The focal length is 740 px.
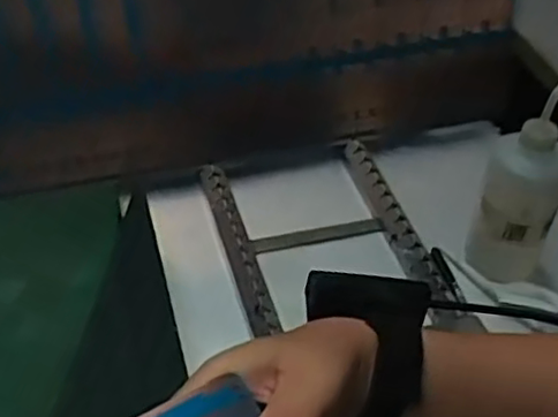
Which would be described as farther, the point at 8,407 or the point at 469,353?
the point at 8,407

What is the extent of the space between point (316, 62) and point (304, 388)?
611 millimetres

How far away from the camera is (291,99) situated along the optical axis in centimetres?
89.9

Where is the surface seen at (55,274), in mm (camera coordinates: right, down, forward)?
(-434, 129, 1432)

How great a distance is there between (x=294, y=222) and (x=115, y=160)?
268 mm

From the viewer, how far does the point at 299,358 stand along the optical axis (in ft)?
1.122

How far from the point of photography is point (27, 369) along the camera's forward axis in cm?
151.3

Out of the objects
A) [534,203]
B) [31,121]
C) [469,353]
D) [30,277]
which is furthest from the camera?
[30,277]

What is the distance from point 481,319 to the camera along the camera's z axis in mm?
756

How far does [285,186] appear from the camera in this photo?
95.0cm

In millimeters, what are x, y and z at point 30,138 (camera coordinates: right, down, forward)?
(-265, -74, 790)

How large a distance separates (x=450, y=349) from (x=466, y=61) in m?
0.578

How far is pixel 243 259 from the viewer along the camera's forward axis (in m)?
0.755

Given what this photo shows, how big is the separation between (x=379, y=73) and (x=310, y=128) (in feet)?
0.354

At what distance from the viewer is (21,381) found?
1.518 metres

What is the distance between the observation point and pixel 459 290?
2.497 ft

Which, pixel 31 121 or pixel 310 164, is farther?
pixel 310 164

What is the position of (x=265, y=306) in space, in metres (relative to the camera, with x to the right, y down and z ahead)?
(-0.013, 0.094, 0.705)

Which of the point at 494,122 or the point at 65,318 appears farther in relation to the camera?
the point at 65,318

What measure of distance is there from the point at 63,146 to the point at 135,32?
0.147 m

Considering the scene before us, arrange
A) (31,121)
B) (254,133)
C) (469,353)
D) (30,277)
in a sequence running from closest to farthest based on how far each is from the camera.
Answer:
(469,353) < (31,121) < (254,133) < (30,277)

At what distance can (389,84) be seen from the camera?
913mm

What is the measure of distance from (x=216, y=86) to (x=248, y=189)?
0.469ft
